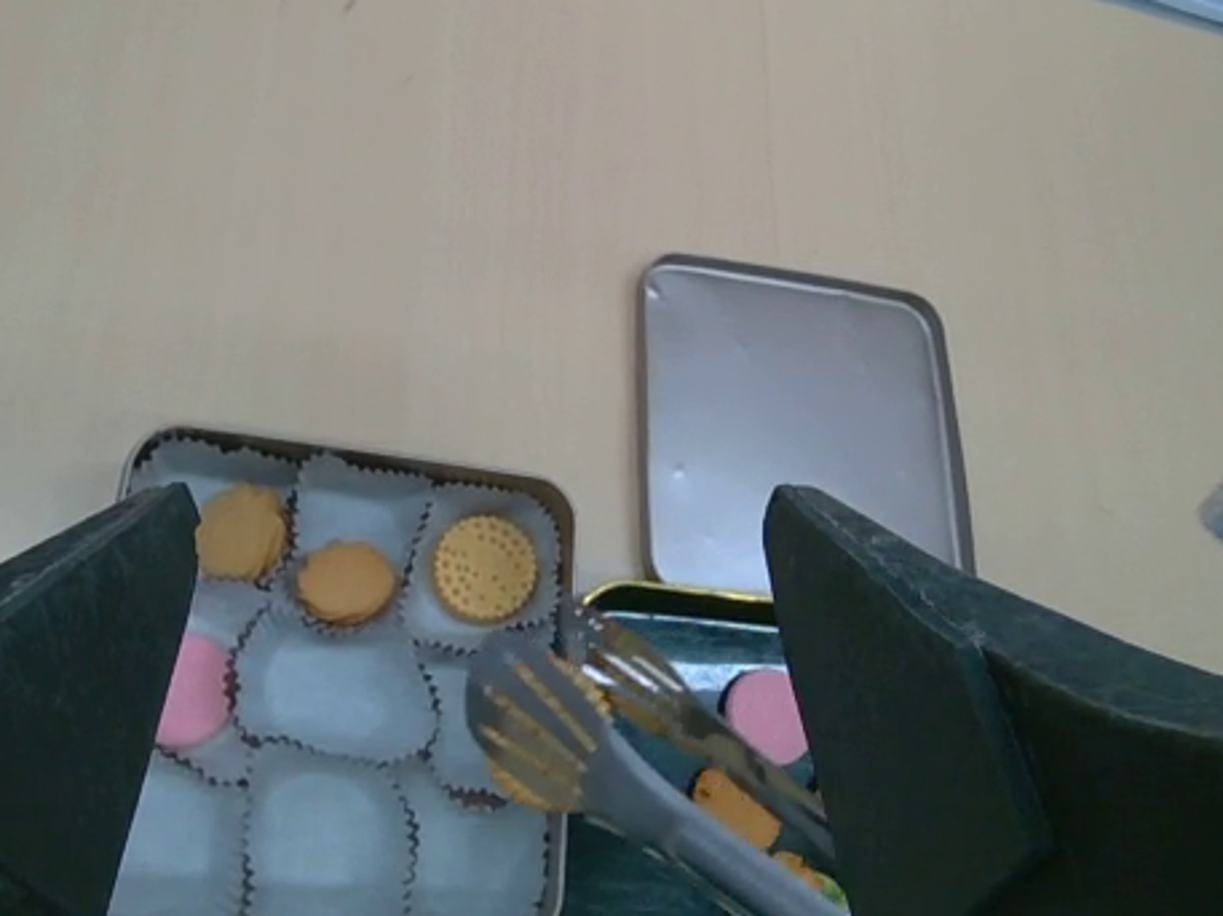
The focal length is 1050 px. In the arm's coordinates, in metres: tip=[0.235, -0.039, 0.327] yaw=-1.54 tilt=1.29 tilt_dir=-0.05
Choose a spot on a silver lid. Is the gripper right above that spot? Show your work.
Silver lid: pixel (796, 416)
Spot straight below the gripper: (306, 702)
Gap right in the image ≈ 0.243 m
Gap up in the image ≈ 0.152 m
Image right, in the arm's axes = (cos(yaw), sin(yaw)) = (cos(-1.54), sin(-1.54)) = (0.031, -1.000)
Image up, in the arm's axes = (-sin(yaw), cos(yaw)) = (1.000, 0.031)
Move = gap right * image right + gap up * image up = 0.243 * (0.031, -1.000) + 0.152 * (1.000, 0.031) = (0.160, -0.238) m
New position = tip + move = (0.235, -0.039) + (0.160, -0.238) = (0.395, -0.277) m
Distance to move = sqrt(0.160^2 + (-0.238)^2) = 0.287 m
Lined up (within 0.02 m)? 0.287 >= 0.02, so no
